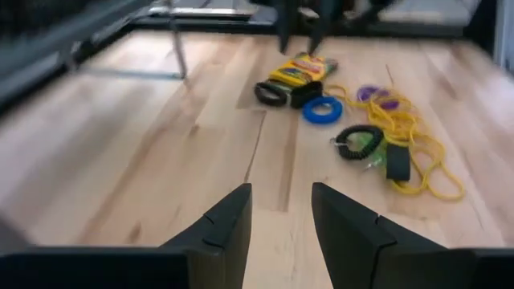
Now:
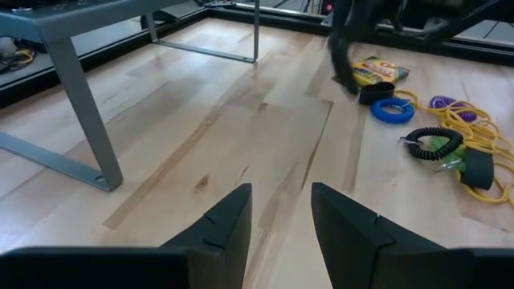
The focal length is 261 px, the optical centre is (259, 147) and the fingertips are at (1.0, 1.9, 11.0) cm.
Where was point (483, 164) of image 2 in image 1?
[400, 158]
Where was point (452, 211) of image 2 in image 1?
[380, 208]
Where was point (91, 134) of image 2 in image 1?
out of view
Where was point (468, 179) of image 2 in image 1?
[391, 173]
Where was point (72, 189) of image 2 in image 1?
out of view
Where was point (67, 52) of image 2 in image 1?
out of view
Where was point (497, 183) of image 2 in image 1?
[418, 170]
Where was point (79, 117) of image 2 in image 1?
out of view
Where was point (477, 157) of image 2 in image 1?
[395, 153]
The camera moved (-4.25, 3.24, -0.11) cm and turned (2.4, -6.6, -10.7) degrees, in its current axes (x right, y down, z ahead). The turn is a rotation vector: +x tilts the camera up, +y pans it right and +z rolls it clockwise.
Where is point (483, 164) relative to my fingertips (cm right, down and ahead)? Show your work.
In image 1: (400, 158)
Lens distortion: small
Without the rotation = (400, 158) rotated by (-2.4, 6.6, 10.7) degrees = (436, 201)
Parallax in x = 436 - 483 = -47 px
Pixels from centre = 436 - 259 = 177 px
Depth = (focal length × move right - pixels from centre × move ahead) / parallax = (261 × (-4.25) - 177 × (-0.11)) / (-47) = (-1109.25 - (-19.47)) / (-47) = -1089.78 / (-47) = 23.2 cm
Right of the camera ≈ 20.2 cm
Down from the camera ≈ 1.5 cm
From the fingertips = (right, down, depth) - fingertips = (20.2, 1.5, 23.2) - (1.0, 1.9, 11.0) = (19.2, -0.4, 12.2) cm
Would closing now pinch that exact spot? no
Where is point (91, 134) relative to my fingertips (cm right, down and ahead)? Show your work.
In image 1: out of view, so can't triangulate
Estimated depth ≈ 18.1 cm
Right of the camera = (x - centre x) × depth / focal length = (91 - 259) × 18.1 / 261 = -11.7 cm
Down from the camera = (y - centre y) × depth / focal length = (134 - 147) × 18.1 / 261 = -0.9 cm
From the fingertips = (right, down, depth) - fingertips = (-11.7, -0.9, 18.1) - (1.0, 1.9, 11.0) = (-12.7, -2.8, 7.1) cm
Would closing now pinch that exact spot? no
